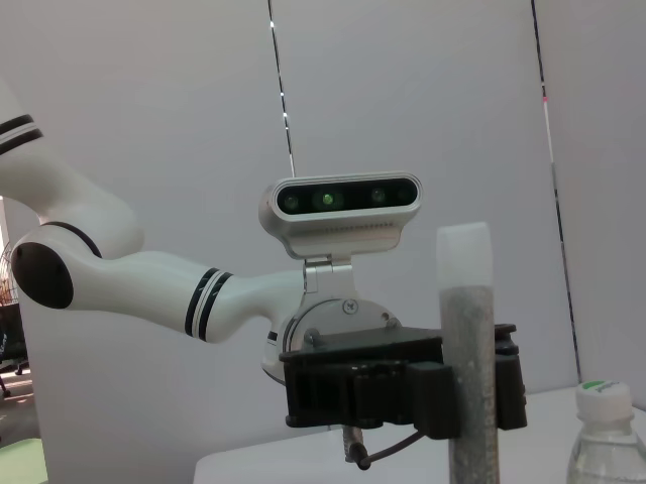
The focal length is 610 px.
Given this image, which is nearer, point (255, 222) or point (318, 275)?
point (318, 275)

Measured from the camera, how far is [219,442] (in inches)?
34.97

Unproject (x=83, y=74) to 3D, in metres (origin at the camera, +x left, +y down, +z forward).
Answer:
(0.337, -0.232, 0.844)

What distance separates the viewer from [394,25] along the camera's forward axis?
89.6cm

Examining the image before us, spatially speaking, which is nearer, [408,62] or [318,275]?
[318,275]

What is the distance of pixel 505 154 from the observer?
3.061ft

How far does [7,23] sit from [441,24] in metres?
0.60

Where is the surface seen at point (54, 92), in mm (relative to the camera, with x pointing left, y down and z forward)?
(374, -206, 838)

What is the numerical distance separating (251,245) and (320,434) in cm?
29.3

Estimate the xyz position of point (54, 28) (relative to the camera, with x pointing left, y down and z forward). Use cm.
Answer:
(37.3, -29.1, 83.6)

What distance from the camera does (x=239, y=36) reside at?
871 mm

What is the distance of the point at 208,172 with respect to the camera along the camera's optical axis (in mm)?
874

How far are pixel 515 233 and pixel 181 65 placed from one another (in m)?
0.55

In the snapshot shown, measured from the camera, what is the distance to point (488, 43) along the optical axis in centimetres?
91.6

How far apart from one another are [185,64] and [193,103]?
0.06 metres

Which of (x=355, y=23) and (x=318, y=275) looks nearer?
(x=318, y=275)

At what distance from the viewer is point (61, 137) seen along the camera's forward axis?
84.2 cm

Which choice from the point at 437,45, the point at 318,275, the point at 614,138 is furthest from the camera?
the point at 437,45

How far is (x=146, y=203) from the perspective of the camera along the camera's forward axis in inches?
33.98

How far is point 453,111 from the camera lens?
0.92m

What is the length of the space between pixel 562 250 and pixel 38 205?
755mm

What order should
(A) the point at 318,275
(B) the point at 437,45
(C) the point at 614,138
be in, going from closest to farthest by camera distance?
(A) the point at 318,275 → (C) the point at 614,138 → (B) the point at 437,45

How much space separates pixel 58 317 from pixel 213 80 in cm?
39.4
